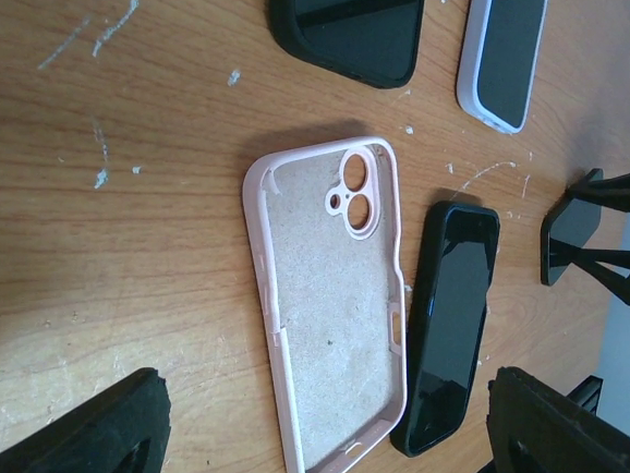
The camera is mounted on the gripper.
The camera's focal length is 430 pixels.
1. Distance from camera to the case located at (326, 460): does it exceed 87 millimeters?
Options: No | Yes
Yes
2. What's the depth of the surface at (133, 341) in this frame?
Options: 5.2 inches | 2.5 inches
5.2 inches
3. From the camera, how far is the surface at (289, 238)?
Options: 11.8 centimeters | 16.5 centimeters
16.5 centimeters
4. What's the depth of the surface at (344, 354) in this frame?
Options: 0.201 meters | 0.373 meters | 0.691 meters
0.201 meters
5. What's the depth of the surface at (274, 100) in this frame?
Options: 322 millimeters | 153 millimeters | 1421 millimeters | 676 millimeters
153 millimeters
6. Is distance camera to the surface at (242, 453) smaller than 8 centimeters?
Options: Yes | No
No
